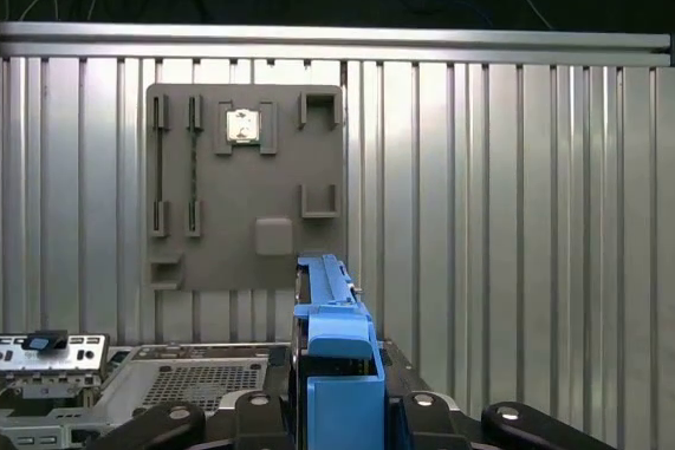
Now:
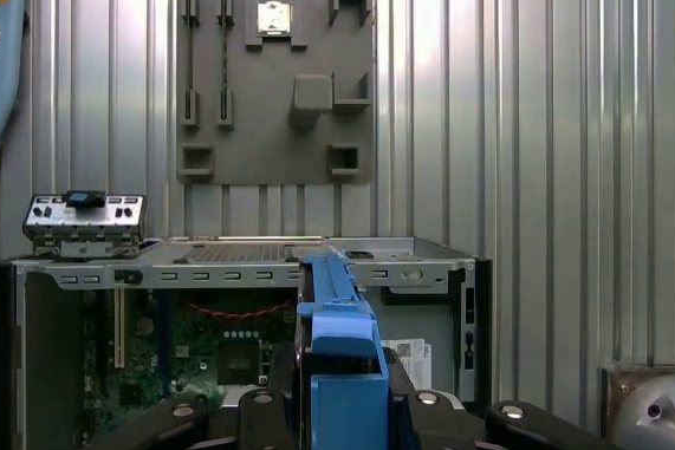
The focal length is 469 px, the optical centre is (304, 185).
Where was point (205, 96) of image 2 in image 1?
[174, 203]
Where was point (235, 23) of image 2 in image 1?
[205, 130]
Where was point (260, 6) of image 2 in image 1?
[229, 114]
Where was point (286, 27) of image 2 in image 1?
[255, 135]
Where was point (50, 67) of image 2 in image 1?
[19, 174]
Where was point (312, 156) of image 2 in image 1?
[281, 263]
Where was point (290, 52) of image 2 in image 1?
[259, 159]
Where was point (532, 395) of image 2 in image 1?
out of view
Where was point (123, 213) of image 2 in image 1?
[84, 355]
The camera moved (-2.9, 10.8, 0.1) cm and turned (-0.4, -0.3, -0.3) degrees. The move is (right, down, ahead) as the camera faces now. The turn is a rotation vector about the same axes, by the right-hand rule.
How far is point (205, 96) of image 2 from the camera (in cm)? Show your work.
In image 1: (174, 203)
Lens distortion: small
Corrected for the turn = (174, 203) rotated by (0.4, 0.3, 0.3) degrees = (177, 199)
Disparity in y = 199 - 96 = 103 px
Pixels from centre = 199 - 185 = 14 px
Depth = (focal length * move down - pixels from centre * move ahead) / disparity = (469 * 10.8 - 14 * 0.1) / 103 = (5065.2 - 1.4) / 103 = 5063.8 / 103 = 49.2 cm
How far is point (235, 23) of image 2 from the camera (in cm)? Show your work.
In image 1: (205, 130)
Lens distortion: small
Corrected for the turn = (205, 130) rotated by (0.4, 0.3, 0.3) degrees = (208, 126)
Disparity in y = 126 - 23 = 103 px
Pixels from centre = 126 - 185 = -59 px
Depth = (focal length * move down - pixels from centre * move ahead) / disparity = (469 * 10.8 - (-59) * 0.1) / 103 = (5065.2 - (-5.9)) / 103 = 5071.1 / 103 = 49.2 cm
